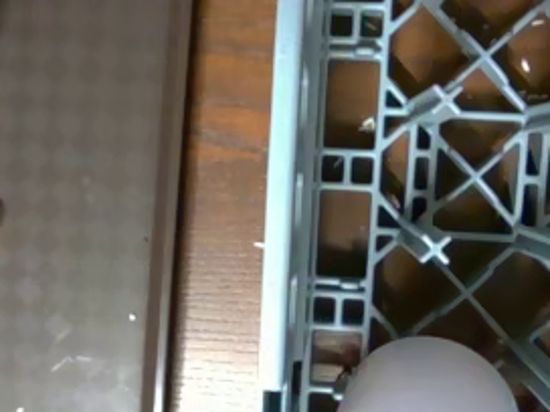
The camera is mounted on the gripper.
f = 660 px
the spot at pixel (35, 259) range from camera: 337 millimeters
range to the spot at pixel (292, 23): 224 millimeters
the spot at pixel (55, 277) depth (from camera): 337 millimeters
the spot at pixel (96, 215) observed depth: 333 millimeters
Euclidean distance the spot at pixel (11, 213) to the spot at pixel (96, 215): 46 millimeters
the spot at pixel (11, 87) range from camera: 334 millimeters
